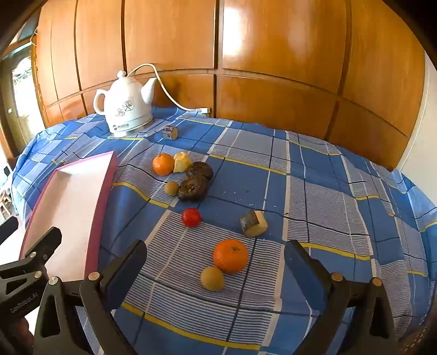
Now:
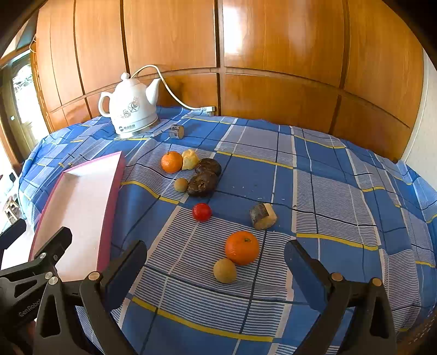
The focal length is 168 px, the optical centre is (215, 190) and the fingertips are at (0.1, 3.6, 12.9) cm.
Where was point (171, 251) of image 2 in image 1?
[159, 256]
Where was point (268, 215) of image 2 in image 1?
[258, 223]
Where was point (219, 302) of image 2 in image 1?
[206, 310]
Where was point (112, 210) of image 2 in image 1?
[102, 211]
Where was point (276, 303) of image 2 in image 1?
[264, 312]
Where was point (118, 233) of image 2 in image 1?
[107, 235]
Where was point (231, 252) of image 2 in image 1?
[219, 260]
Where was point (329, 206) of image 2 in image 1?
[321, 214]
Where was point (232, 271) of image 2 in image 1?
[220, 279]
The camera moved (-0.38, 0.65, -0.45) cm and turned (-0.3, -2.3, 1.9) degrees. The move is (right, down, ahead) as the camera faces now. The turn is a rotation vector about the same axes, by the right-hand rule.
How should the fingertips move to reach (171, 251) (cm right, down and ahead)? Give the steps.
In image 1: (159, 256)
Lens distortion: small
Corrected for the turn = (159, 256) rotated by (0.3, 2.3, -1.9) degrees = (169, 256)
Parallax in y = 256 - 251 = 5 px, too small to triangulate
Estimated depth ≈ 19.6 cm
Right of the camera ≈ -5.4 cm
Down from the camera ≈ 7.6 cm
Offset = (right, down, depth) - fingertips = (-5.4, 7.6, 19.6) - (0.1, 3.6, 12.9) = (-5.5, 4.0, 6.7) cm
Would closing now pinch that exact spot? no
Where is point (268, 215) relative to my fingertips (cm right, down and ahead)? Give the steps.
In image 1: (258, 223)
Lens distortion: small
Corrected for the turn = (258, 223) rotated by (0.3, 2.3, -1.9) degrees = (266, 221)
Parallax in y = 221 - 215 = 6 px, too small to triangulate
Estimated depth ≈ 19.9 cm
Right of the camera ≈ 6.6 cm
Down from the camera ≈ 3.1 cm
Offset = (right, down, depth) - fingertips = (6.6, 3.1, 19.9) - (0.1, 3.6, 12.9) = (6.5, -0.5, 7.0) cm
Would closing now pinch that exact spot? no
